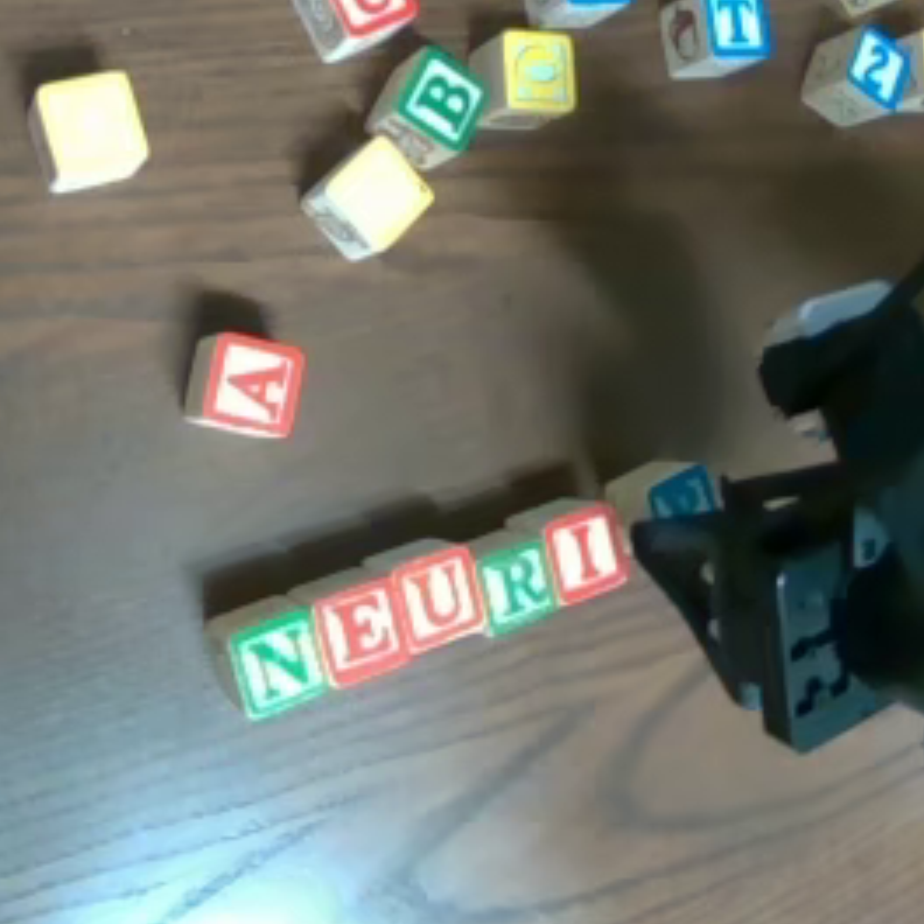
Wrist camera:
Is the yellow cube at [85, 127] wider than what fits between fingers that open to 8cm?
no
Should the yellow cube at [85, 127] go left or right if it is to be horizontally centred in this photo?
right
